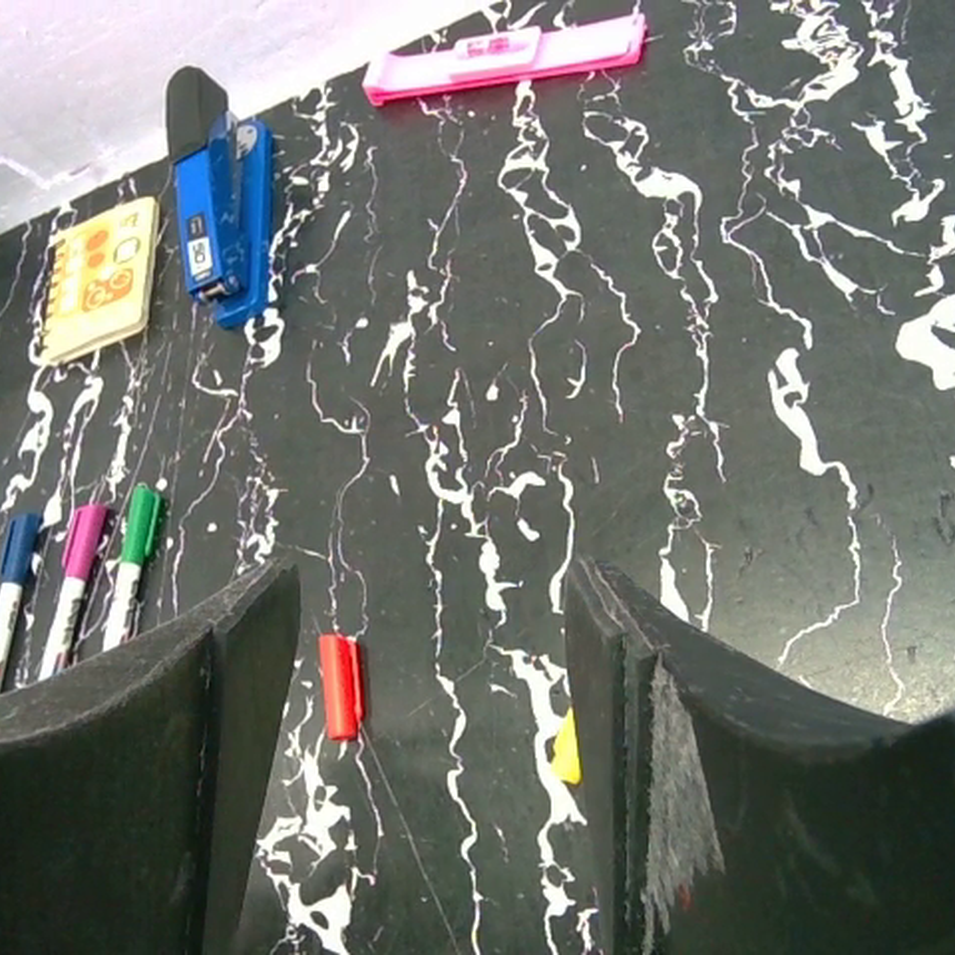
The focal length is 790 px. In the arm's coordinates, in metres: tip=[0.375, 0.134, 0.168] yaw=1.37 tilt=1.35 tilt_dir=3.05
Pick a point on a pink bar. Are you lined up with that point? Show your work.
Pink bar: at (506, 54)
Spot straight below the gripper: (631, 699)
Offset right in the picture ≈ -0.026 m
Offset up in the picture ≈ 0.329 m
Picture right, in the arm's axes = (cos(yaw), sin(yaw)) = (cos(1.37), sin(1.37)) = (0.199, 0.980)
Picture up, in the arm's axes = (-sin(yaw), cos(yaw)) = (-0.980, 0.199)
Move = offset right · picture right + offset up · picture up = -0.026 · (0.199, 0.980) + 0.329 · (-0.980, 0.199) = (-0.328, 0.040) m
Goal = tip + move = (0.375, 0.134) + (-0.328, 0.040) = (0.047, 0.174) m
Length of the move = √((-0.328)² + 0.040²) = 0.330 m
Lined up (within 0.02 m)? 0.330 ≥ 0.02, so no
